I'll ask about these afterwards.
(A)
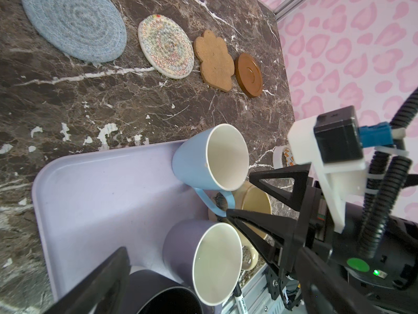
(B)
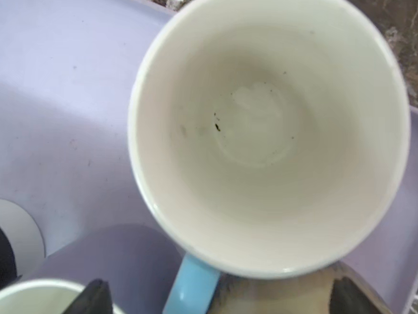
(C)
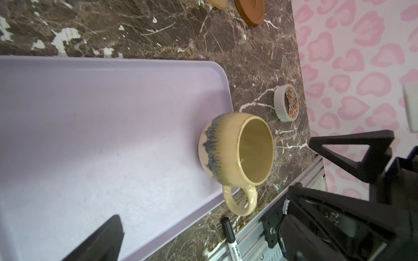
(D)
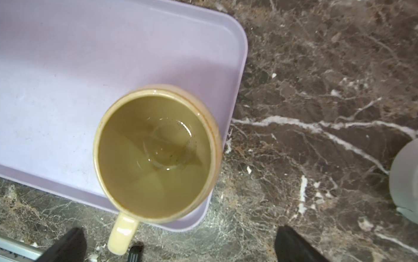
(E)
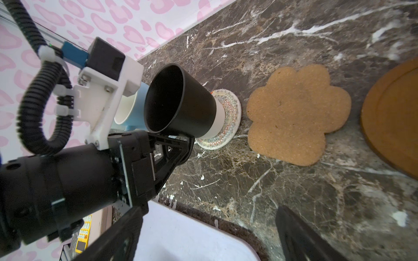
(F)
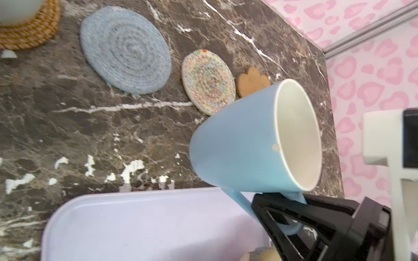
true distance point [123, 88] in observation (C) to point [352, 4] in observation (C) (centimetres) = 69
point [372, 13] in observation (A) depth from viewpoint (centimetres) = 52
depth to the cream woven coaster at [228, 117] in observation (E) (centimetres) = 24
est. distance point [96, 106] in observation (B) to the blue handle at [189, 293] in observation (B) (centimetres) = 14
